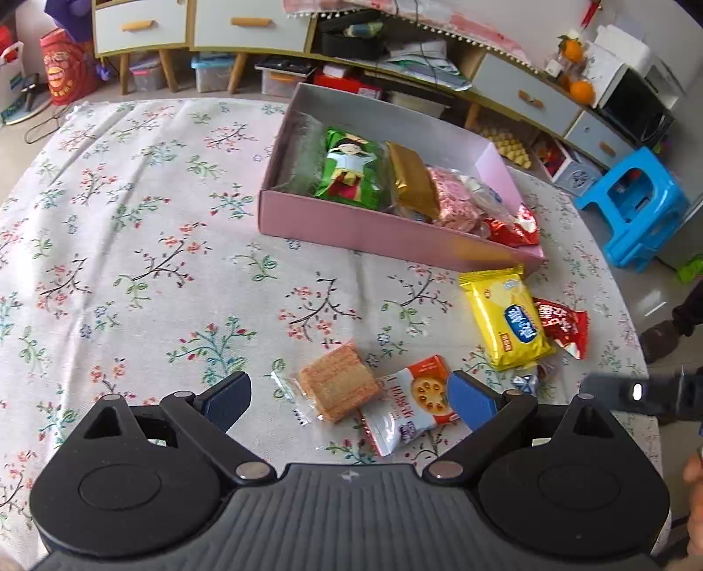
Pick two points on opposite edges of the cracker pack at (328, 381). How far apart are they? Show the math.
Actual span ≈ 4.8 cm
Opposite edges: (293, 403), (362, 362)
Span in the image = √((362 − 293)² + (403 − 362)²) = 80 px
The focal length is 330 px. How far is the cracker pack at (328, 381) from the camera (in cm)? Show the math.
Distance from the camera = focal length × actual span / span in the image = 330 × 4.8 / 80 = 19.8 cm
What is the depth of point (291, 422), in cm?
18.0
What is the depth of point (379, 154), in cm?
26.7
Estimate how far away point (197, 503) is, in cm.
4.8
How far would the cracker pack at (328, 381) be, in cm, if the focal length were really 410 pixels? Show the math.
Distance from the camera = focal length × actual span / span in the image = 410 × 4.8 / 80 = 24.6 cm
